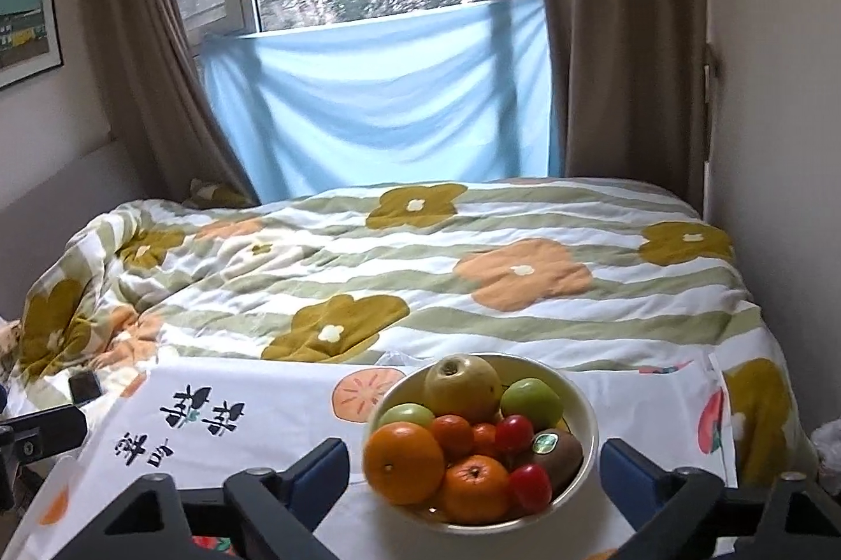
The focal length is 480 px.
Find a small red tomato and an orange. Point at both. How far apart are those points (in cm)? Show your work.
Small red tomato: at (529, 483), depth ≈ 33.1 cm
Orange: at (402, 457), depth ≈ 32.6 cm
Gap across the image ≈ 9.3 cm
Depth gap = 33.1 - 32.6 = 0.5 cm
Distance = √(gap across the image² + depth gap²) = √(9.3² + 0.5²) = 9.3 cm
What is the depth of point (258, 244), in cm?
122.0
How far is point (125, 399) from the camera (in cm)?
50.7
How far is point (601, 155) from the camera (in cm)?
145.0
